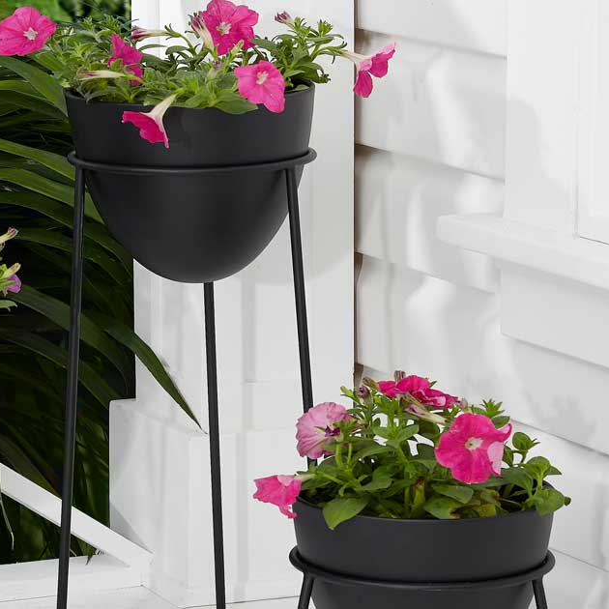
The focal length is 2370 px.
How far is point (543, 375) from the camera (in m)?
2.568
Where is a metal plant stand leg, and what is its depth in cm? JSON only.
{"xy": [300, 288], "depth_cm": 250.9}
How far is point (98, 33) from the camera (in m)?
2.542
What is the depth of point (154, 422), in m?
2.981
